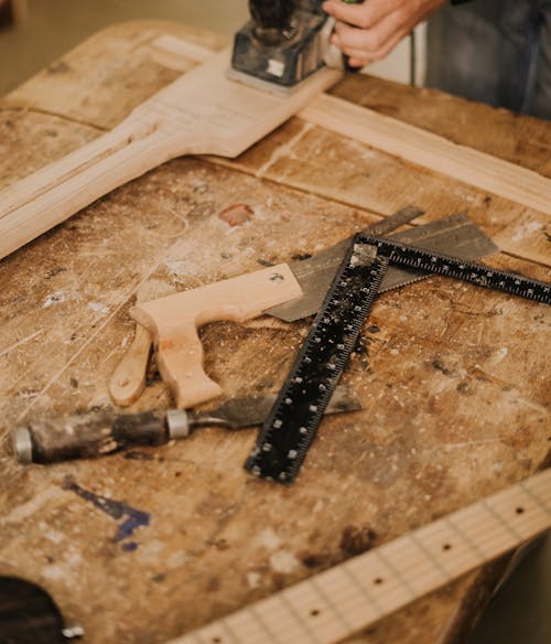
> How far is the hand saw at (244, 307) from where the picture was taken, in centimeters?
97.6 cm
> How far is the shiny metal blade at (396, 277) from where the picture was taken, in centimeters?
102.6 cm
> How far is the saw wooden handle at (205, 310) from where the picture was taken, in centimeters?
96.3 cm
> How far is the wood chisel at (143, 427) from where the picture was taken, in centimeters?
87.1 cm
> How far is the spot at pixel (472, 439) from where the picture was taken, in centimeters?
90.7 cm
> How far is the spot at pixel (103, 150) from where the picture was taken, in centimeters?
109.4 cm
